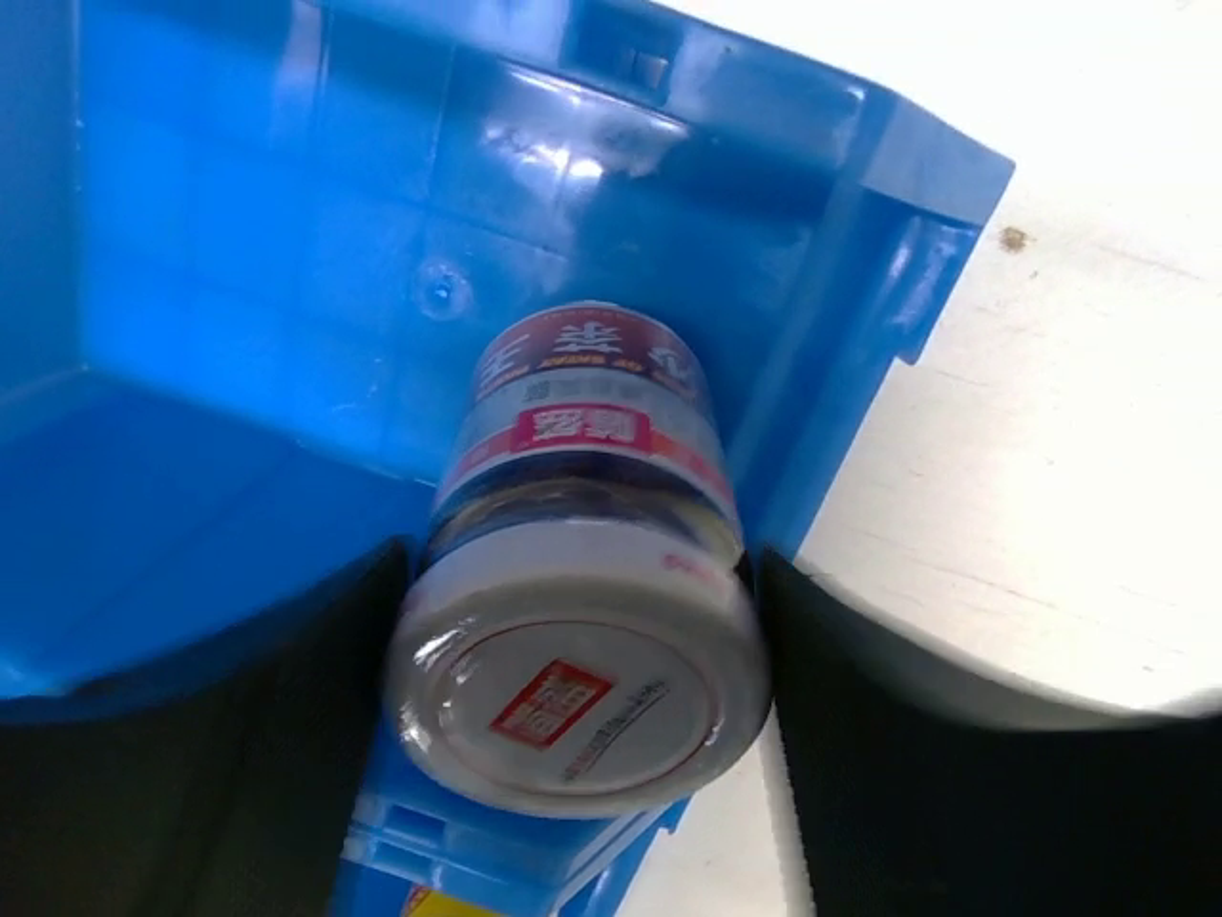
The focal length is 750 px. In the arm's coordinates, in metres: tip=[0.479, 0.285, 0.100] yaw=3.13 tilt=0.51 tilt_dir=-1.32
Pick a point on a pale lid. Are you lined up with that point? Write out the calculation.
Pale lid: at (579, 663)
Spot straight below the gripper: (579, 553)
Error right in the picture ~ 0.008 m
Error up in the picture ~ 0.006 m (measured in the arm's xy plane; from this camera angle, the point appears below the landing spot)
Picture right, in the arm's axes = (cos(yaw), sin(yaw)) = (cos(3.13), sin(3.13)) = (-1.000, 0.012)
Picture up, in the arm's axes = (-sin(yaw), cos(yaw)) = (-0.012, -1.000)
Move = error right * picture right + error up * picture up = 0.008 * (-1.000, 0.012) + 0.006 * (-0.012, -1.000) = (-0.008, -0.006) m
New position = tip + move = (0.479, 0.285) + (-0.008, -0.006) = (0.471, 0.279) m
Distance to move = sqrt((-0.008)**2 + (-0.006)**2) = 0.010 m
Lined up (within 0.02 m)? 0.010 < 0.02, so yes
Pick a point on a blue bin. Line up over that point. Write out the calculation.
Blue bin: at (281, 209)
Spot straight below the gripper: (579, 553)
Error right in the picture ~ -0.101 m
Error up in the picture ~ 0.059 m
Picture right, in the arm's axes = (cos(yaw), sin(yaw)) = (cos(3.13), sin(3.13)) = (-1.000, 0.012)
Picture up, in the arm's axes = (-sin(yaw), cos(yaw)) = (-0.012, -1.000)
Move = error right * picture right + error up * picture up = -0.101 * (-1.000, 0.012) + 0.059 * (-0.012, -1.000) = (0.100, -0.060) m
New position = tip + move = (0.479, 0.285) + (0.100, -0.060) = (0.579, 0.225) m
Distance to move = sqrt(0.100**2 + (-0.060)**2) = 0.117 m
Lined up before moving (within 0.02 m)? 0.117 >= 0.02, so no
